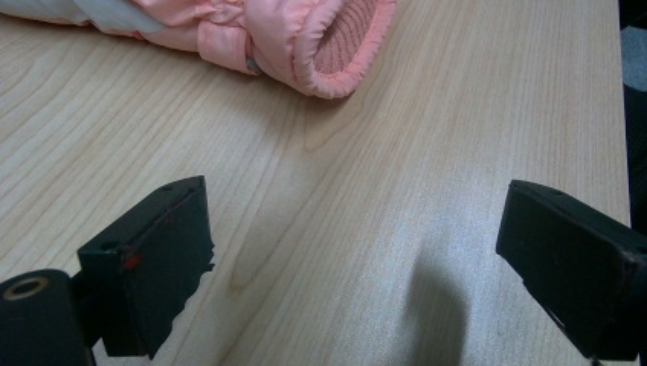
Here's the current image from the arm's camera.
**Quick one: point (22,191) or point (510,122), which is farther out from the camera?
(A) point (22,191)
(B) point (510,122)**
(B)

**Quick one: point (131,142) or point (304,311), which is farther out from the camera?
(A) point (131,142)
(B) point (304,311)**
(A)

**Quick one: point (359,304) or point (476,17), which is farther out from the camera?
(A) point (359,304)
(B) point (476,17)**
(B)

